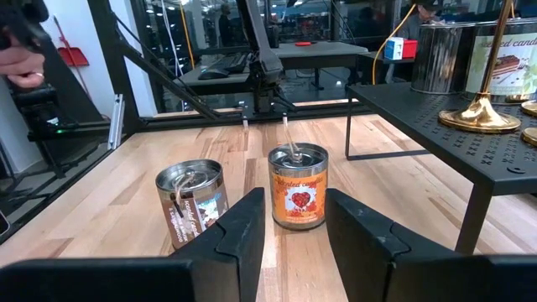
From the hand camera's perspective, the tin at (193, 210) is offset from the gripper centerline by 105 mm down.
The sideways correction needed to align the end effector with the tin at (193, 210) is 92 mm left.
